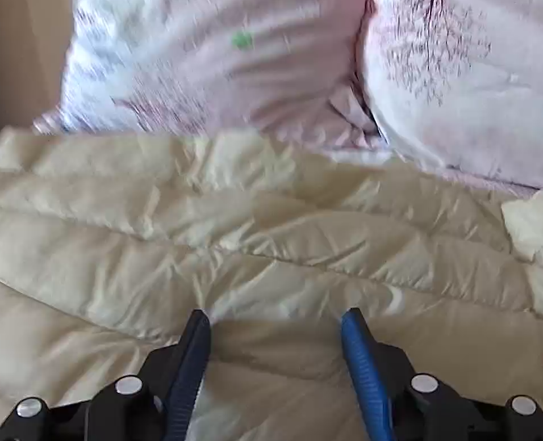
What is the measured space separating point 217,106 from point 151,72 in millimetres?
95

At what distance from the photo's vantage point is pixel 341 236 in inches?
6.72

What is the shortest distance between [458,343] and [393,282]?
4.2 cm

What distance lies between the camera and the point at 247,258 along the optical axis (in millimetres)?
162

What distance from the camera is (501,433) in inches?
2.16

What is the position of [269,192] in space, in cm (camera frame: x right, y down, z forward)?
(-0.1, -1.6, 19.4)

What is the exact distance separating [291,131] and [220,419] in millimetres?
308

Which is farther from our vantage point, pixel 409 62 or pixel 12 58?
pixel 12 58

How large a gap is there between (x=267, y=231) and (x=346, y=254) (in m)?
0.041

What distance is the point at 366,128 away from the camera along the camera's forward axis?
0.370 m

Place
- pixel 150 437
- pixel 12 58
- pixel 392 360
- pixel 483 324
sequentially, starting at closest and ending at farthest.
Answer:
pixel 150 437 < pixel 392 360 < pixel 483 324 < pixel 12 58

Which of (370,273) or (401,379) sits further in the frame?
(370,273)

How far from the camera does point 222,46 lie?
1.110ft

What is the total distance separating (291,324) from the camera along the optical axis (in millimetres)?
139

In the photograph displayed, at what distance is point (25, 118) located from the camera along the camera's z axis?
0.602m

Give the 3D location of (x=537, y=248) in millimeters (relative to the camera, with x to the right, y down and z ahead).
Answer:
(150, 14, 154)

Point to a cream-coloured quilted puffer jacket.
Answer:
(221, 261)

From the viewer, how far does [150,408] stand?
68 millimetres
